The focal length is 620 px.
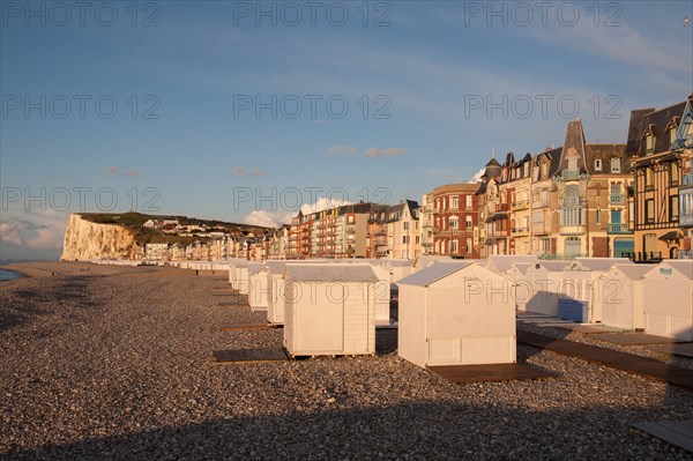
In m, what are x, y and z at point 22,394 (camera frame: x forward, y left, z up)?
(14.68, 7.64, -3.87)

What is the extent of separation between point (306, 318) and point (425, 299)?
13.1 ft

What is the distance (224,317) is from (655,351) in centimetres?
1995

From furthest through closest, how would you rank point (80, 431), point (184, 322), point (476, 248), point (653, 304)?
point (476, 248), point (184, 322), point (653, 304), point (80, 431)

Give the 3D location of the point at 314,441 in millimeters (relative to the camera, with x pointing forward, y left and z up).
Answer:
(10883, 555, -3696)

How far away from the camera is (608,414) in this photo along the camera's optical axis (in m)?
12.4

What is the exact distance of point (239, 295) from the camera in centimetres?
4759

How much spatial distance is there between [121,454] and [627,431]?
28.9 ft

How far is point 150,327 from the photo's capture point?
1096 inches

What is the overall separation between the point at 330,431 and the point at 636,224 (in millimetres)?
41499

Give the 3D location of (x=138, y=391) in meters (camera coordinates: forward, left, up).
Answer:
(14.95, 5.01, -3.86)

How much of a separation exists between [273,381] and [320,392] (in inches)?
69.5

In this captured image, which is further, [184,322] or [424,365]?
[184,322]

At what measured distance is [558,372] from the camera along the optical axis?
16.5m

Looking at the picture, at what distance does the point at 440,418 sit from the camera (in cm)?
1218

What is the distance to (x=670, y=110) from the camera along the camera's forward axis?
44.6 meters

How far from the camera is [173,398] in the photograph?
46.5 feet

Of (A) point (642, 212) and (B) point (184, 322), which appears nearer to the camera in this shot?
(B) point (184, 322)

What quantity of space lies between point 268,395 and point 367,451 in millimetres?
4492

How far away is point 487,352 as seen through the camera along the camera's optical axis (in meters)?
17.3

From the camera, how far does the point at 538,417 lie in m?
12.2

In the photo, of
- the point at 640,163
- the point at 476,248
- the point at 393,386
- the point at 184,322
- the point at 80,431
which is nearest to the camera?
the point at 80,431

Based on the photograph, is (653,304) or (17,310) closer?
(653,304)
